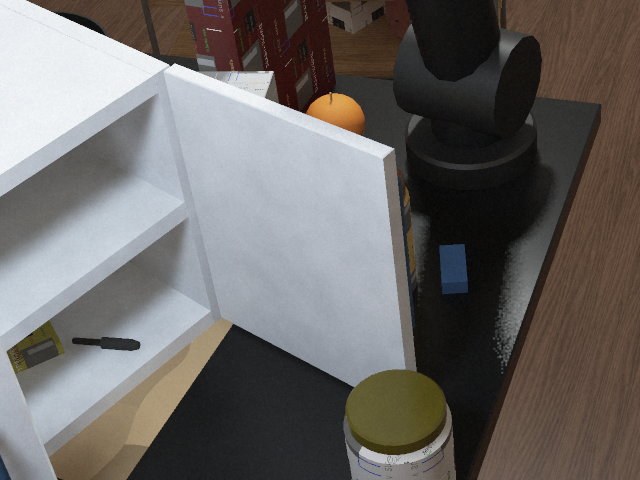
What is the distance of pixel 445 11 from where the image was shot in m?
1.193

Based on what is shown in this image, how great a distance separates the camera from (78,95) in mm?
1033

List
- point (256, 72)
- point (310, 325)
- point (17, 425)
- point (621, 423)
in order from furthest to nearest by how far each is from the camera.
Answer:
point (621, 423) → point (256, 72) → point (310, 325) → point (17, 425)

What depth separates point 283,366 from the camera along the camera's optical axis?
1.177m

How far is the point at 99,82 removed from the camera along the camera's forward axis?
41.11 inches

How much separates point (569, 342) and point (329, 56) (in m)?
0.782

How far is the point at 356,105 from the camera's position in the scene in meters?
1.388

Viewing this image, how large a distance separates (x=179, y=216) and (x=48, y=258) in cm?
12.1

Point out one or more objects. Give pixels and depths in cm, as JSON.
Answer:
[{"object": "plug", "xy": [109, 343], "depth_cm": 118.7}, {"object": "block", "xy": [453, 269], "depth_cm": 122.7}]

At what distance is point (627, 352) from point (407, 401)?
3.608 ft

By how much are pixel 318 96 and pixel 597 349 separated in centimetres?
78.3

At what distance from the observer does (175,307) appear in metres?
1.228

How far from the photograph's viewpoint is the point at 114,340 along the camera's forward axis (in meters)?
1.187

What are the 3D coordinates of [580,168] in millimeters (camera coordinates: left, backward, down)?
(-277, -1357, -76)

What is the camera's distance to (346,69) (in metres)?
2.161

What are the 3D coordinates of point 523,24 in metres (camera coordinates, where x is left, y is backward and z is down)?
(-0.442, -2.767, -0.468)

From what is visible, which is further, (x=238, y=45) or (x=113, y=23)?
(x=113, y=23)

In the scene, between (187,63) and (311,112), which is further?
(187,63)
